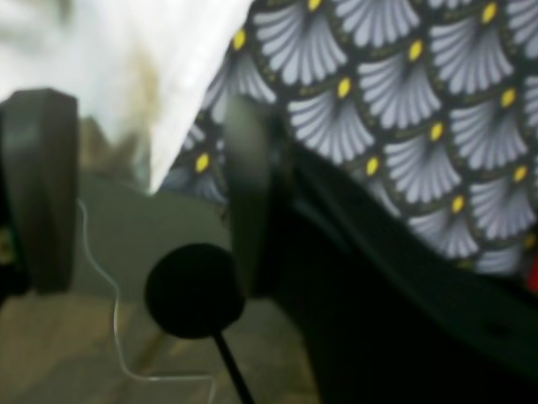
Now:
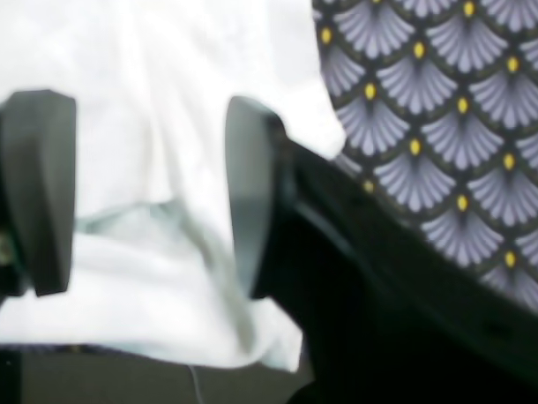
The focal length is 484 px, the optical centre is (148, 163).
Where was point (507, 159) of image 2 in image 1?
[485, 5]
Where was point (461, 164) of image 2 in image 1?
out of view
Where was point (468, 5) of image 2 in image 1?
out of view
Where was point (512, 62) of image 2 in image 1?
out of view
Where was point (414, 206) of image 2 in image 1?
[353, 33]
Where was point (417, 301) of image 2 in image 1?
on the gripper
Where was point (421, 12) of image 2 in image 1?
out of view
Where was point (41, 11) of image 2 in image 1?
out of view
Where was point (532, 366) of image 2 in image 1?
on the gripper
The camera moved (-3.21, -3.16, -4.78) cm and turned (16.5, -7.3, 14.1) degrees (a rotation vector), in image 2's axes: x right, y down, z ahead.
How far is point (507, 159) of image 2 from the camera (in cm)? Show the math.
Same point in image 1: (485, 5)
Lens distortion: small
With the camera's turn undone = (485, 5) rotated by (-16.5, 7.3, -14.1) degrees = (520, 56)
Disparity in y = 56 - 159 = -103 px
Pixels from centre = 56 - 163 = -107 px
Depth = (focal length * move down - pixels from centre * move ahead) / disparity = (484 * (-3.16) - (-107) * (-4.78)) / (-103) = (-1529.44 - 511.46) / (-103) = -2040.9 / (-103) = 19.8 cm
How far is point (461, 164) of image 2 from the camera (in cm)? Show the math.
Same point in image 1: out of view, so can't triangulate
Depth by eye ~ 19.6 cm
